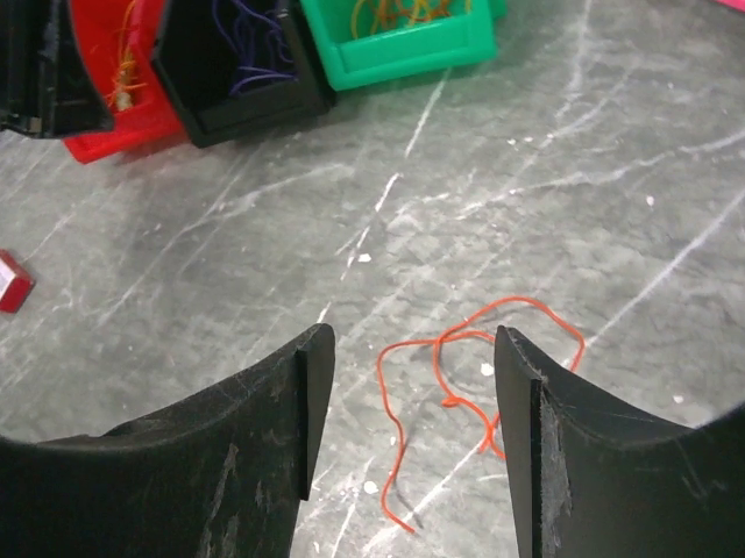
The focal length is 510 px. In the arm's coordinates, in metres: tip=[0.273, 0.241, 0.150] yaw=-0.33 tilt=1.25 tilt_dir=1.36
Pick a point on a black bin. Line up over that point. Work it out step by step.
Black bin: pixel (222, 113)
Where the gripper would land: (516, 398)
Error right in the picture ≈ -0.199 m
Error up in the picture ≈ 0.211 m
Picture right, in the arm's axes = (cos(yaw), sin(yaw)) = (cos(-0.33), sin(-0.33)) = (0.946, -0.324)
Picture up, in the arm's axes = (-sin(yaw), cos(yaw)) = (0.324, 0.946)
Move = error right × picture right + error up × picture up = -0.199 × (0.946, -0.324) + 0.211 × (0.324, 0.946) = (-0.120, 0.264) m
Goal = tip + move = (0.273, 0.241) + (-0.120, 0.264) = (0.153, 0.505) m
Length of the move = √((-0.120)² + 0.264²) = 0.290 m
Lined up before the move (within 0.02 m)? 0.290 ≥ 0.02, so no
